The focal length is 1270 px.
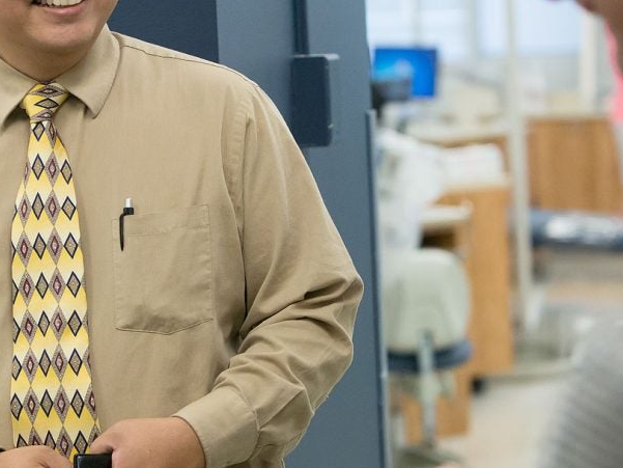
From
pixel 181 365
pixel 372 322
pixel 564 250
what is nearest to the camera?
pixel 181 365

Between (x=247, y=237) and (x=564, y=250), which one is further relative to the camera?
(x=564, y=250)

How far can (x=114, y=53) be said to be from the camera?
1911mm

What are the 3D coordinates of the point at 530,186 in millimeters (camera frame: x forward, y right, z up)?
(8012, 1373, 300)

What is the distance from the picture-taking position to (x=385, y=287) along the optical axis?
455 cm

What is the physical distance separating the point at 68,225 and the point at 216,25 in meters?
0.58

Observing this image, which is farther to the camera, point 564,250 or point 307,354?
point 564,250

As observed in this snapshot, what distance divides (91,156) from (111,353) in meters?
0.29

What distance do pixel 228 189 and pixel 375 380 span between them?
3.90ft

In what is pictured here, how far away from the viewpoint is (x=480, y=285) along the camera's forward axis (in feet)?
18.4

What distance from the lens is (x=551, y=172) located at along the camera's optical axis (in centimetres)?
800

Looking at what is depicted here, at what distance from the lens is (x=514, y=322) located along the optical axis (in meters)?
6.59

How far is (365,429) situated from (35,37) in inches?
55.5

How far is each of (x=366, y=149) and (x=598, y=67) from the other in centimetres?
590

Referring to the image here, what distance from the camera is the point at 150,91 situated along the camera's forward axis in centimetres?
189

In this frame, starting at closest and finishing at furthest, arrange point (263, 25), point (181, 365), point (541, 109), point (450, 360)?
1. point (181, 365)
2. point (263, 25)
3. point (450, 360)
4. point (541, 109)

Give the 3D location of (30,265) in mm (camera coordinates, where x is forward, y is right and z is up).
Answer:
(1787, -394, -44)

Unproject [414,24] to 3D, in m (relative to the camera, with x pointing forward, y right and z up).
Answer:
(6.85, 0.55, 1.13)

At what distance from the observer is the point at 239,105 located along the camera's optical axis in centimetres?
187

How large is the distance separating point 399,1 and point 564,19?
112 centimetres

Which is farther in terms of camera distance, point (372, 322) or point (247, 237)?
point (372, 322)

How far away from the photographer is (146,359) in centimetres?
177

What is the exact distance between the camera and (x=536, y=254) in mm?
7324
